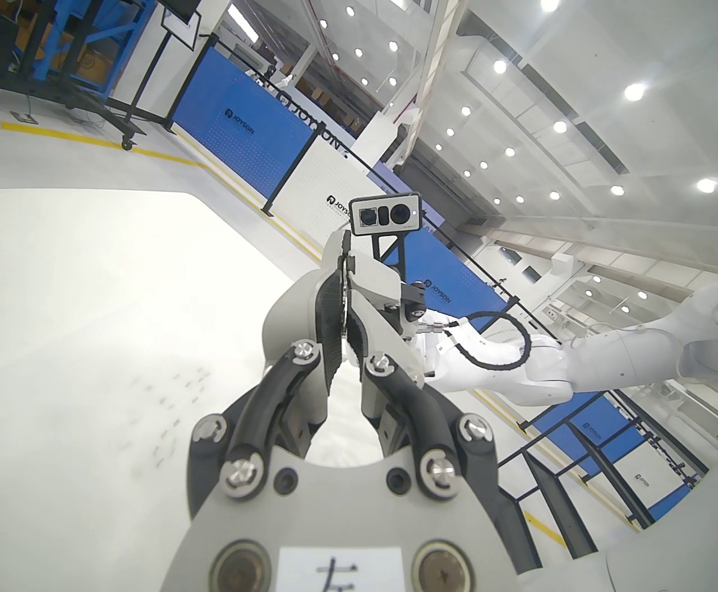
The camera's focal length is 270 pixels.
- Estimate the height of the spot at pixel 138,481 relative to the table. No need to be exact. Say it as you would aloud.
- zero millimetres
